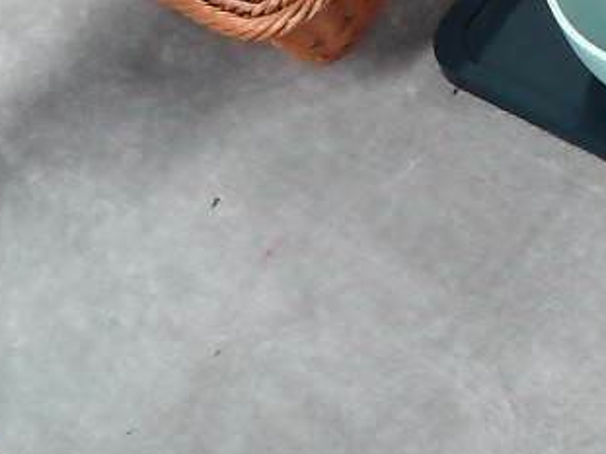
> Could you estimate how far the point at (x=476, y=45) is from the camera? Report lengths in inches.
15.7 in
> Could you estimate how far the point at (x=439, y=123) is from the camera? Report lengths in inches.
15.3 in
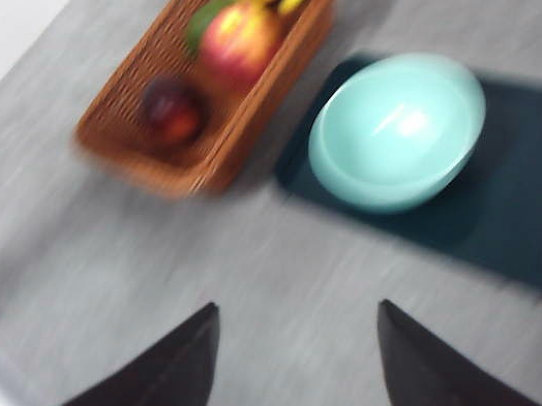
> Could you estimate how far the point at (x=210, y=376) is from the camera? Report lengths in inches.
4.5 in
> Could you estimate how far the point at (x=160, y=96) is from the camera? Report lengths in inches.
18.0 in
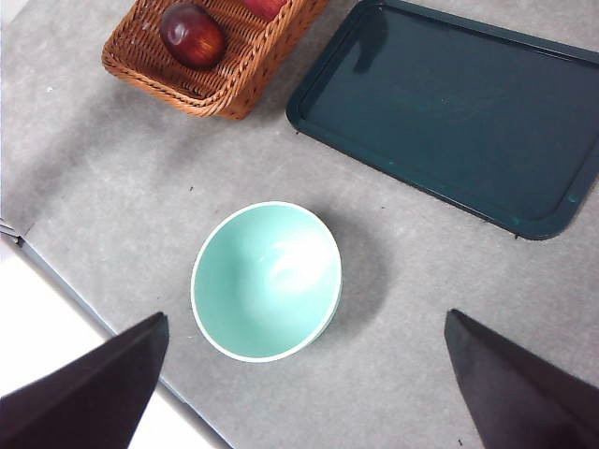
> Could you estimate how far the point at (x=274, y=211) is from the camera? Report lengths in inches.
13.3 in
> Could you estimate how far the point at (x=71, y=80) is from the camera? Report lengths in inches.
21.8 in
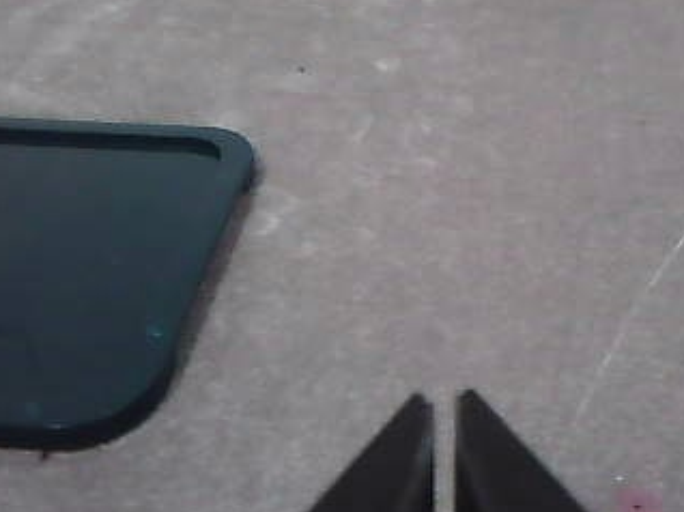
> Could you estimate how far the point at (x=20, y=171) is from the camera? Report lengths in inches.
15.2 in
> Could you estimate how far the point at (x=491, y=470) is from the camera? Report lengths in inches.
3.9 in
